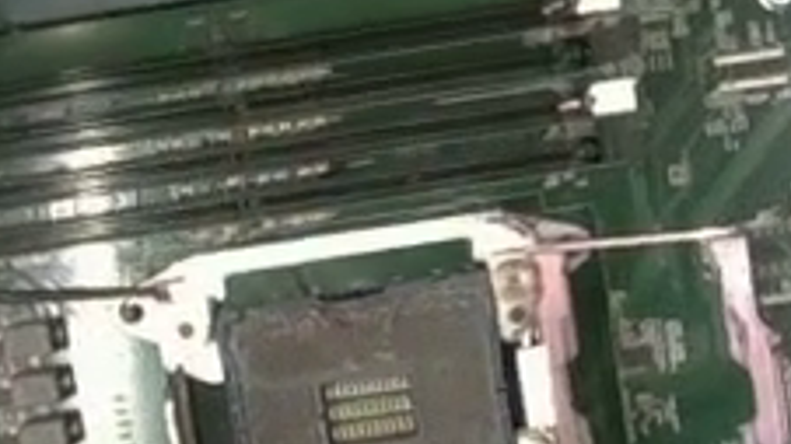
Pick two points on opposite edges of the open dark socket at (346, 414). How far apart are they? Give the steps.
Physical span ≈ 6.0 cm
Edges: (232, 425), (511, 399)
Apparent span = √((511 − 232)² + (425 − 399)²) = 280 px
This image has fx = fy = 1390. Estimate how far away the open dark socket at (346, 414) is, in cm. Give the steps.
Distance = focal length × physical span ÷ apparent span = 1390 × 6.0 ÷ 280 = 29.8 cm
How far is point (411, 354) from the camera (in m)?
0.297
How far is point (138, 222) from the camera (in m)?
0.298
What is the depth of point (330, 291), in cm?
29.8
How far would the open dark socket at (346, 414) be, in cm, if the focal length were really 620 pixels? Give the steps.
Distance = focal length × physical span ÷ apparent span = 620 × 6.0 ÷ 280 = 13.3 cm
